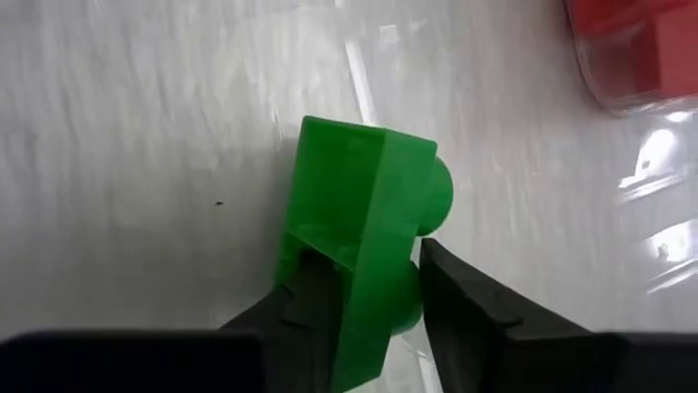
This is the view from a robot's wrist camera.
**Question:** How far from the green block at [360, 236] is the point at [682, 312]?
(A) 18 cm
(B) 10 cm
**Answer:** A

**Question:** Of the point at [255, 179] and the green block at [360, 236], is the latter farther from the camera?
(A) Yes
(B) No
**Answer:** B

**Question:** Which sits closer to the camera, the point at [345, 227] or the point at [682, 312], in this frame?
(A) the point at [682, 312]
(B) the point at [345, 227]
**Answer:** B

**Question:** Tell me the distance from the camera to the point at [554, 202].
(A) 8 cm
(B) 22 cm
(C) 14 cm
(D) 36 cm
**Answer:** C

